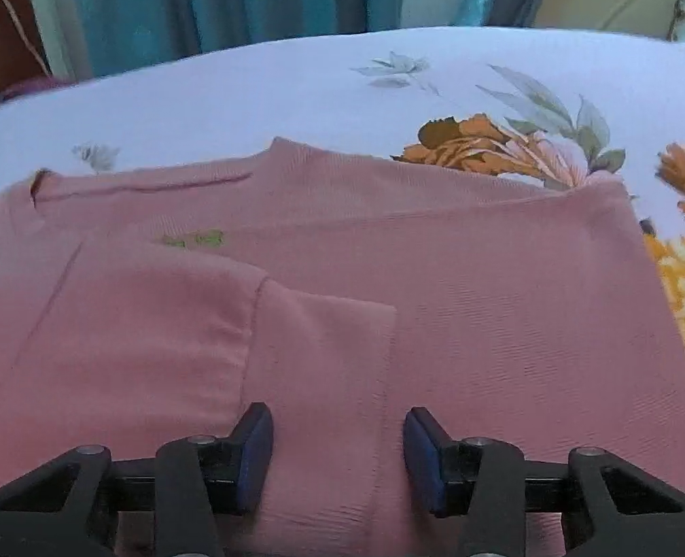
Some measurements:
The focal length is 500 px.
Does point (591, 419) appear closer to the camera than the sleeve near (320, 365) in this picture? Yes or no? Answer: yes
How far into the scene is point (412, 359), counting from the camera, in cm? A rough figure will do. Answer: 18 cm
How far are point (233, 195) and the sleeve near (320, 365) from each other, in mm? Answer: 125 mm
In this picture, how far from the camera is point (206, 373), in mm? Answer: 181 mm
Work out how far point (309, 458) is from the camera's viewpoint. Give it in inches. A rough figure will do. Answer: 6 in
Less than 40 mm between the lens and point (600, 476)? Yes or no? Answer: no
